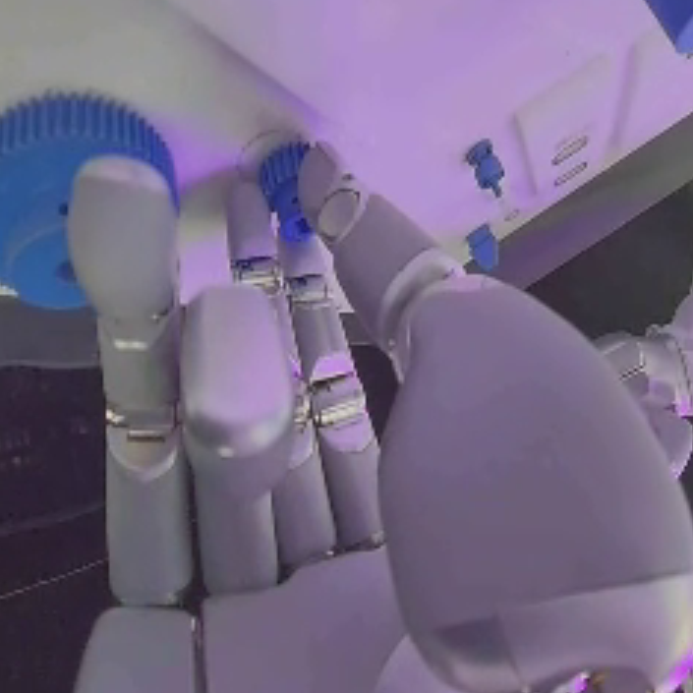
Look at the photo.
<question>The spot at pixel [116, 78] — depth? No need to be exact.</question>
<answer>3 inches</answer>
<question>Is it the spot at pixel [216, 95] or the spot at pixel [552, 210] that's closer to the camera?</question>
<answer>the spot at pixel [216, 95]</answer>
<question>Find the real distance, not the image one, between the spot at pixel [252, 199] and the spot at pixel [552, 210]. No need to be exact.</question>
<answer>11 inches</answer>
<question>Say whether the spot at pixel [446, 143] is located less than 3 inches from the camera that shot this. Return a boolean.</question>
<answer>false</answer>
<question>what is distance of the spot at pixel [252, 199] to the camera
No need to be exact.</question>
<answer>5 inches</answer>
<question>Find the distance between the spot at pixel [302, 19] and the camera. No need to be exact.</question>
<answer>3 inches</answer>
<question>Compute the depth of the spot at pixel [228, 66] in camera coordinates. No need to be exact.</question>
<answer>3 inches</answer>
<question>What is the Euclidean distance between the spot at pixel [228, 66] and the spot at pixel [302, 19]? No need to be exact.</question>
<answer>1 inch</answer>
